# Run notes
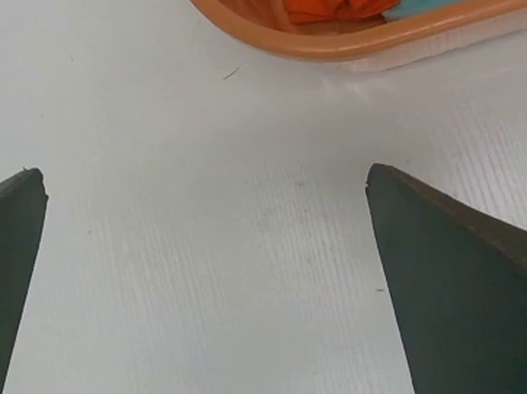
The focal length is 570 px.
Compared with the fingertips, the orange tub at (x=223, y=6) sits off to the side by seven millimetres right.
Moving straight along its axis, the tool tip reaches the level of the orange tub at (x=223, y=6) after ninety-six millimetres.
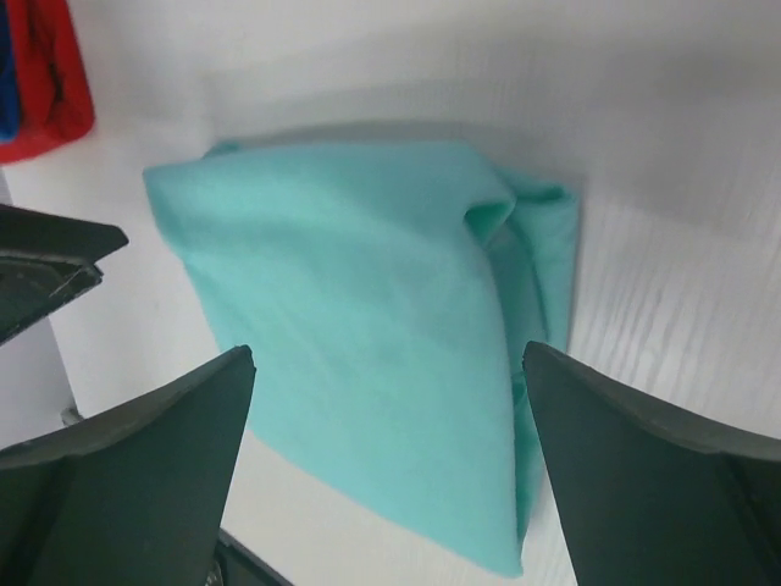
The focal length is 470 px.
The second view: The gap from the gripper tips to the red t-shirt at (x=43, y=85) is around four hundred five millimetres.
